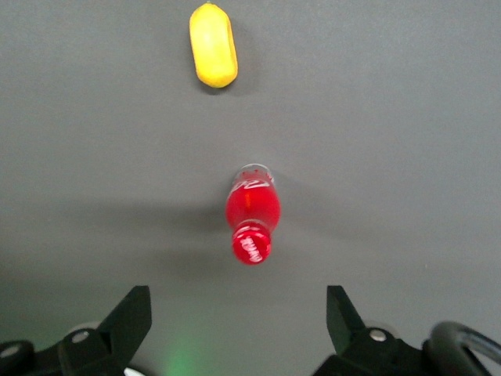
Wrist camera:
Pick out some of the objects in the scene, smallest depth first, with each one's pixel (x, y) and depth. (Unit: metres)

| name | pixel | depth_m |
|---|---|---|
| red soda bottle | [253, 206] | 0.245 |
| yellow plastic fruit | [212, 45] | 0.299 |

